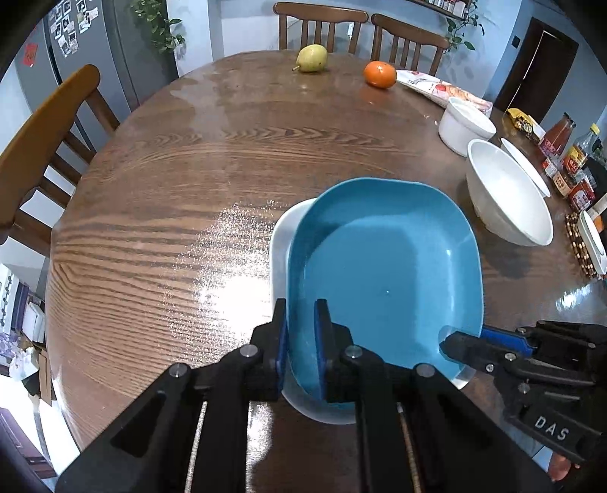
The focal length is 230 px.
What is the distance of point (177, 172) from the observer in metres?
0.205

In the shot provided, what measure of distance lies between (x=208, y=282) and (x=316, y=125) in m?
0.215

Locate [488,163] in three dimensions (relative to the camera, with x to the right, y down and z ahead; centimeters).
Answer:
(22.5, -10.4, 20.5)

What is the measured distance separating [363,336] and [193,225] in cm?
15.4

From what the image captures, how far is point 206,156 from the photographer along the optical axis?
21.7 centimetres

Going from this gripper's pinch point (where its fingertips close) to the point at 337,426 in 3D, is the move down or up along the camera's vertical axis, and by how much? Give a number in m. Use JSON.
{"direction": "down", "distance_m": 0.081}

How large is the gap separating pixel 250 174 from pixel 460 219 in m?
0.182

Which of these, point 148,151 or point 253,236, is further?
point 148,151

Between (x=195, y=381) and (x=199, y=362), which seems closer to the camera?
(x=195, y=381)

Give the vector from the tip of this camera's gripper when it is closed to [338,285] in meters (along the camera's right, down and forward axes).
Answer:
(0.020, -0.012, 0.006)

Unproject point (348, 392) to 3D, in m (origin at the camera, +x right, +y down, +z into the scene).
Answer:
(0.015, 0.049, 0.068)

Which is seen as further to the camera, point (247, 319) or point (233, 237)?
point (233, 237)

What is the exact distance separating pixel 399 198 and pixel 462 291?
80mm

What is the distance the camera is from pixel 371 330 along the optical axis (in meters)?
0.129

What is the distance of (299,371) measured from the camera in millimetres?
108

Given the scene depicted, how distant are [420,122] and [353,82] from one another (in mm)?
146

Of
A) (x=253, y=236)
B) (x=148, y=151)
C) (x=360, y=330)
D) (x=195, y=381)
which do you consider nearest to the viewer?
(x=195, y=381)

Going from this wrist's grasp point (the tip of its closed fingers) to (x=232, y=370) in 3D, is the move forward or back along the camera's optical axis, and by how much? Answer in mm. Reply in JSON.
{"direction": "back", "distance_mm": 64}

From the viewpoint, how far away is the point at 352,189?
0.144m

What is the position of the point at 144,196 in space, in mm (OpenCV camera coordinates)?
(-161, -52, 189)

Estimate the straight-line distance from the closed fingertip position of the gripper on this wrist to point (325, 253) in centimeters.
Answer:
3.6

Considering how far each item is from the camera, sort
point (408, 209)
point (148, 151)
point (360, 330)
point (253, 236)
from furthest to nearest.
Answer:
point (148, 151) → point (253, 236) → point (408, 209) → point (360, 330)

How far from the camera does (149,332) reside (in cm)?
13.4

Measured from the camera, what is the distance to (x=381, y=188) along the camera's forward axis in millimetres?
147

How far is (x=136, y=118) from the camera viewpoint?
26.5 centimetres

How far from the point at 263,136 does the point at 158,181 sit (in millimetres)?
124

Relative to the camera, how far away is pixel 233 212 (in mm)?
186
